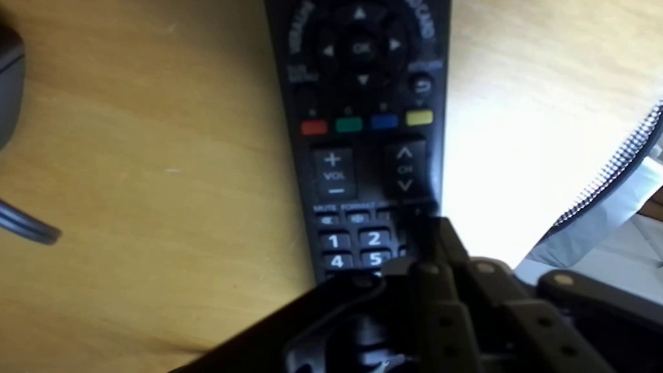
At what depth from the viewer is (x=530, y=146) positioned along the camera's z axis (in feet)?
0.569

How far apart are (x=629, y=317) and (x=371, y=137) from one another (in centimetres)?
8.4

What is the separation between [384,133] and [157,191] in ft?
0.309

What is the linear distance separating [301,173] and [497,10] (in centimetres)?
8.0

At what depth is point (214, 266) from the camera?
0.687ft

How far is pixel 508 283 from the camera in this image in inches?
4.67

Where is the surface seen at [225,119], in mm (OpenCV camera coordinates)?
(-37, -23, 167)

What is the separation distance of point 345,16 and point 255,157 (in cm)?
6.7

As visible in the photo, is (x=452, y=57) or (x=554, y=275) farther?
(x=452, y=57)

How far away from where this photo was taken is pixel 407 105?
14.4cm

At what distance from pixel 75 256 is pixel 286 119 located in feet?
0.403

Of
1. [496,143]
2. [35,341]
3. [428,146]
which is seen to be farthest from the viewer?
[35,341]

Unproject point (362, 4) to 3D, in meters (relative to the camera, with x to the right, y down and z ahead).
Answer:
(0.008, -0.049, 0.128)

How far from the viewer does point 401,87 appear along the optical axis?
140mm

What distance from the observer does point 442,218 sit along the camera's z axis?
0.162 m

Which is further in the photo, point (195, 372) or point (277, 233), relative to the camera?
point (277, 233)

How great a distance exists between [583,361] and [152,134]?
0.487 feet

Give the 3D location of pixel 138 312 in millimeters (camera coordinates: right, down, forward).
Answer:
(-93, 61, 228)

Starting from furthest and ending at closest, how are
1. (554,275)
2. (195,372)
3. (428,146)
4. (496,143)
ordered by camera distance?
(496,143) → (428,146) → (554,275) → (195,372)

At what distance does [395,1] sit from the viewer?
0.417 feet

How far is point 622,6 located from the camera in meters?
0.146

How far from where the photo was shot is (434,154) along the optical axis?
0.153 metres
